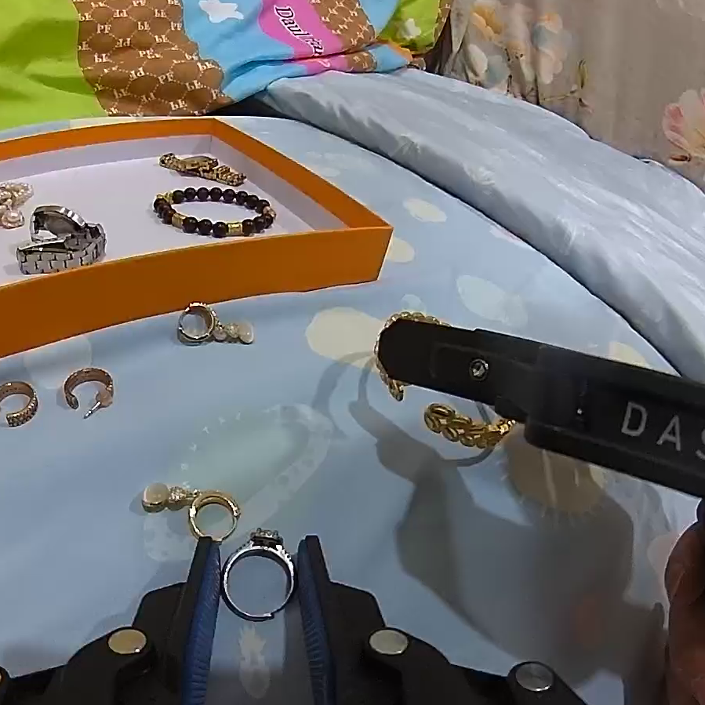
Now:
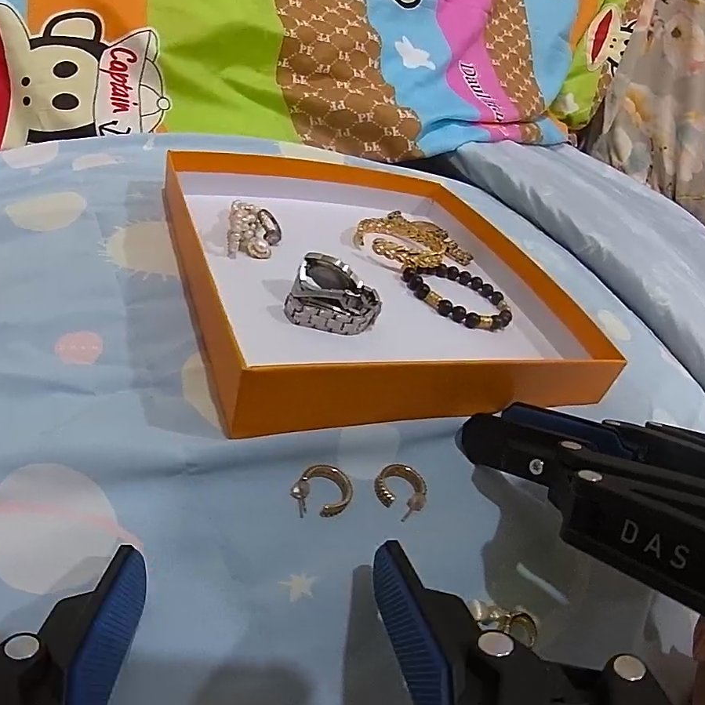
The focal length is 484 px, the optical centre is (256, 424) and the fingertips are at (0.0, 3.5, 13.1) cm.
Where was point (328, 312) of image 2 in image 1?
[51, 255]
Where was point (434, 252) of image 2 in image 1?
[206, 181]
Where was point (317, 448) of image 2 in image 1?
[11, 369]
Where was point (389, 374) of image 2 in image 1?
[66, 286]
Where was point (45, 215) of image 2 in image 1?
out of view
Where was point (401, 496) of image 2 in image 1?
[87, 395]
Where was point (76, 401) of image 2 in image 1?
out of view
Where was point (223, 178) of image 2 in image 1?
out of view
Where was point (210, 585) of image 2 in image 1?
out of view
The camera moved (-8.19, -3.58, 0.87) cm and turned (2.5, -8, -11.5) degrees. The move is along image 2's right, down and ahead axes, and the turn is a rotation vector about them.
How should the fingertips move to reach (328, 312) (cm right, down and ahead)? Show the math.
Match in image 1: (51, 255)
Lens distortion: too large to triangulate
Estimated depth ≈ 20.3 cm
Right of the camera = (x - centre x) × depth / focal length = (328 - 256) × 20.3 / 484 = 3.0 cm
Down from the camera = (y - centre y) × depth / focal length = (312 - 424) × 20.3 / 484 = -4.7 cm
From the fingertips = (right, down, depth) - fingertips = (3.0, -4.7, 20.3) - (0.0, 3.5, 13.1) = (3.0, -8.2, 7.2) cm
Between the fingers? no
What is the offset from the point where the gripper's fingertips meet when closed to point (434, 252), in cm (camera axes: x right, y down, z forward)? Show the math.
Match in image 1: (206, 181)
Lens distortion: too large to triangulate
Estimated depth ≈ 27.3 cm
Right of the camera ≈ 11.1 cm
Down from the camera ≈ -10.7 cm
From the fingertips = (right, down, depth) - fingertips = (11.1, -10.7, 27.3) - (0.0, 3.5, 13.1) = (11.1, -14.2, 14.2) cm
Between the fingers? no
